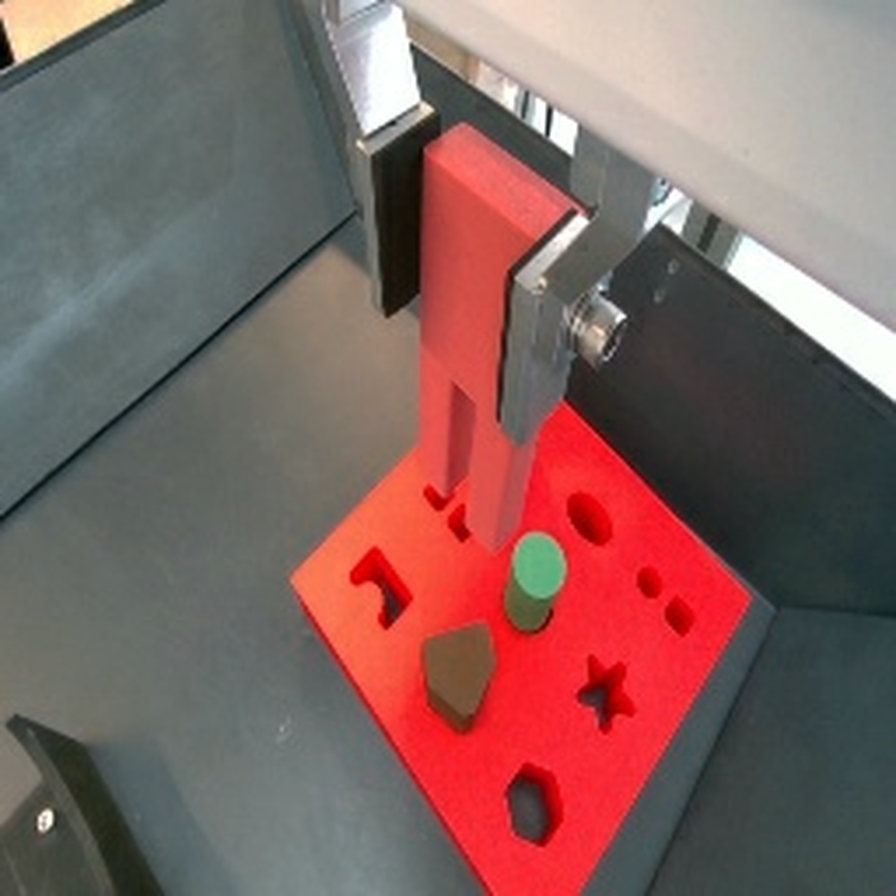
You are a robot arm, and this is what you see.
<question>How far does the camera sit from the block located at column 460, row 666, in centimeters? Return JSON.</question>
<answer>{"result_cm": 30.9}</answer>
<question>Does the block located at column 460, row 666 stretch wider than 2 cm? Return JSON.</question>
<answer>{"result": true}</answer>
